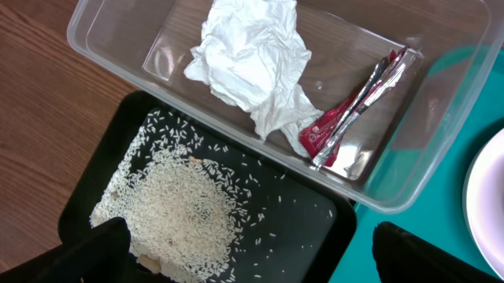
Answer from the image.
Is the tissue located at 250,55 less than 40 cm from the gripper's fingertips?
yes
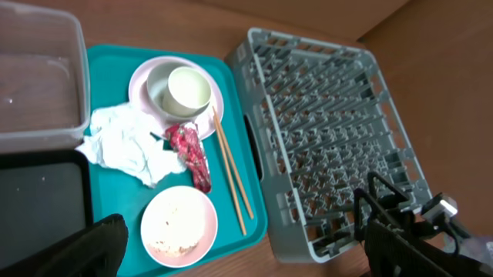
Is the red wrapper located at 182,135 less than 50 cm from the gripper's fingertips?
yes
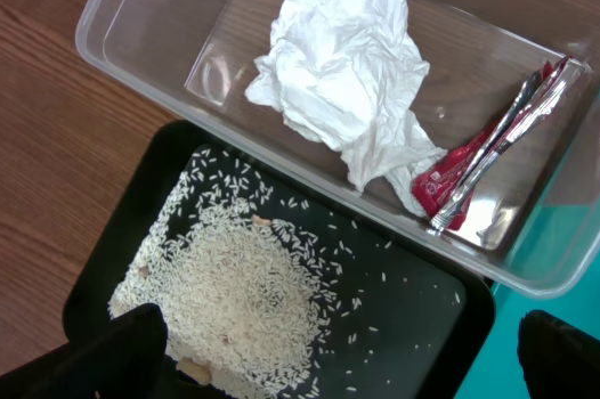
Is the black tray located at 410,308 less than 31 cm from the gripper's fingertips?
yes
